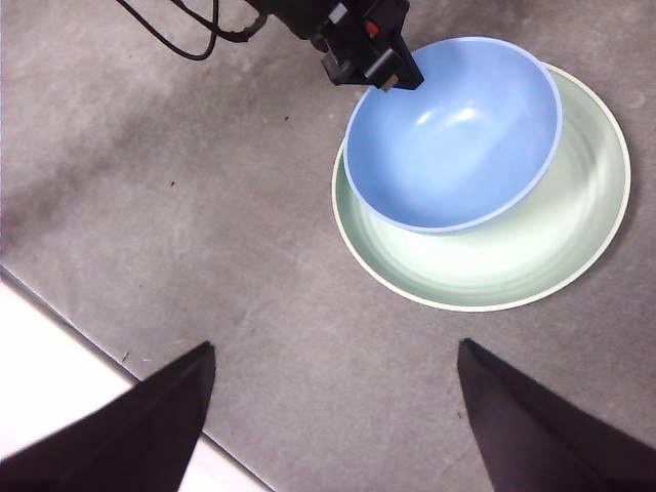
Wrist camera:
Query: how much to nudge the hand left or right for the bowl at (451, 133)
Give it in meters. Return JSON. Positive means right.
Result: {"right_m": 0.087}
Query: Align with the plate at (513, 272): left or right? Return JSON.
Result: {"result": "right"}
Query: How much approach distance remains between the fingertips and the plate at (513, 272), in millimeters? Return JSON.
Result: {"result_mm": 183}
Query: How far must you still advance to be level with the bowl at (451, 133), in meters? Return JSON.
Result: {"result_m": 0.251}
